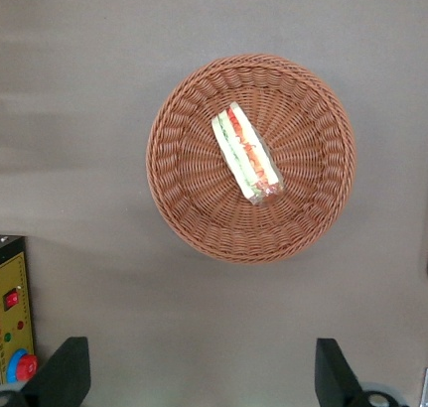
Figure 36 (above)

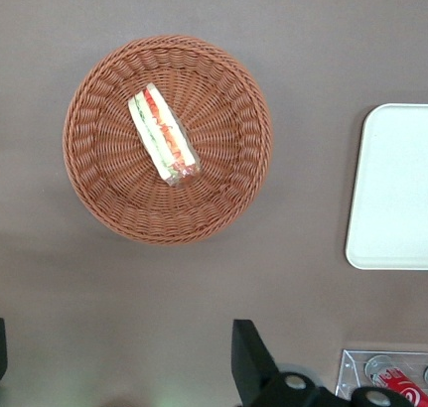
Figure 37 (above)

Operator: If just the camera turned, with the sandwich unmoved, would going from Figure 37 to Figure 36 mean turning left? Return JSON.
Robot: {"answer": "yes"}
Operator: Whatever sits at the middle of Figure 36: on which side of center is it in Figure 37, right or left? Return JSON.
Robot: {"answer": "left"}
